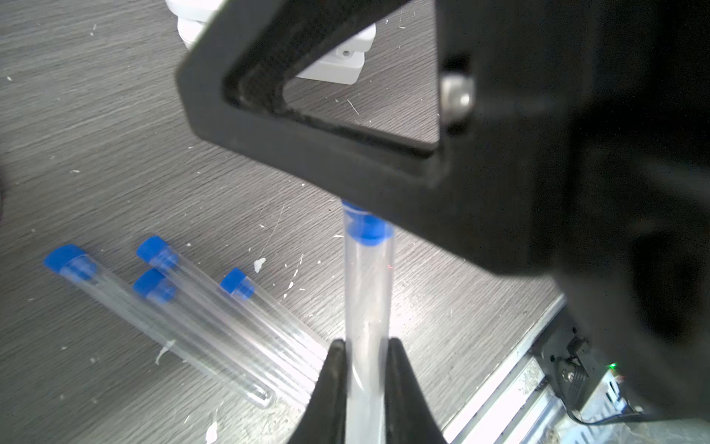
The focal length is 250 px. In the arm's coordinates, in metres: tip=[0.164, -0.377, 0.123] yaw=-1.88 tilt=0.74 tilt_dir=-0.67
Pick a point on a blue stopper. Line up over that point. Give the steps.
Blue stopper: at (235, 282)
Going straight down, the gripper lands at: (317, 313)
Error right in the picture ≈ -0.060 m
Error up in the picture ≈ 0.024 m
Picture right, in the arm's axes = (cos(yaw), sin(yaw)) = (cos(-1.88), sin(-1.88)) = (-0.304, -0.953)
Picture up, in the arm's axes = (-sin(yaw), cos(yaw)) = (0.953, -0.304)
Move = error right * picture right + error up * picture up = -0.060 * (-0.304, -0.953) + 0.024 * (0.953, -0.304) = (0.041, 0.050) m
Target = tip + move = (0.164, -0.377) + (0.041, 0.050) = (0.205, -0.327) m
Length of the move = sqrt(0.041^2 + 0.050^2) = 0.065 m
Already lined up (within 0.02 m)? 0.065 >= 0.02, so no
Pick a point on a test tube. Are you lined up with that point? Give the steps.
Test tube: at (67, 261)
Going straight down, the gripper lands at: (317, 313)
Error right in the picture ≈ -0.153 m
Error up in the picture ≈ 0.037 m
Picture right, in the arm's axes = (cos(yaw), sin(yaw)) = (cos(-1.88), sin(-1.88)) = (-0.304, -0.953)
Picture up, in the arm's axes = (-sin(yaw), cos(yaw)) = (0.953, -0.304)
Move = error right * picture right + error up * picture up = -0.153 * (-0.304, -0.953) + 0.037 * (0.953, -0.304) = (0.082, 0.135) m
Target = tip + move = (0.164, -0.377) + (0.082, 0.135) = (0.246, -0.242) m
Length of the move = sqrt(0.082^2 + 0.135^2) = 0.158 m
Lined up (within 0.02 m)? 0.158 >= 0.02, so no
